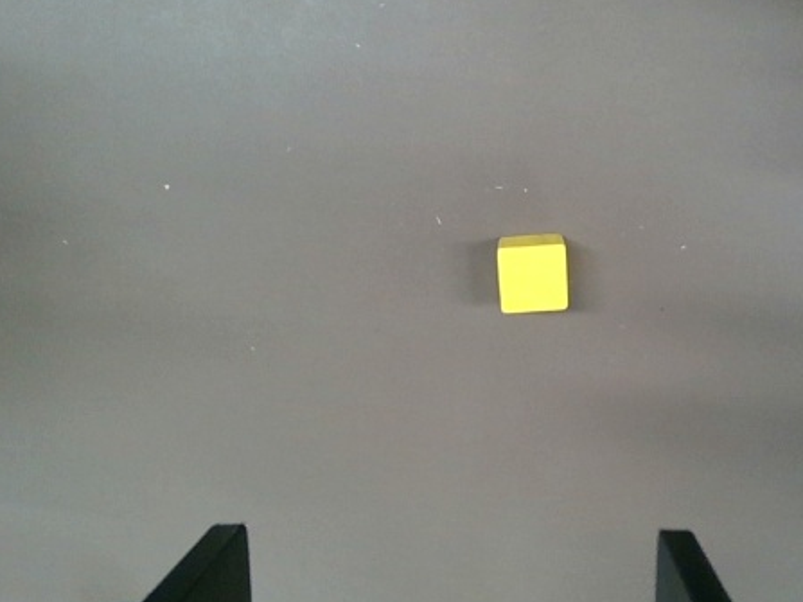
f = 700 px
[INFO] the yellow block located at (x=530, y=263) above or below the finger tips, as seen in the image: above
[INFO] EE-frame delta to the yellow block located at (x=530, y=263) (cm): 3.2 right, 4.2 up and 34.4 forward
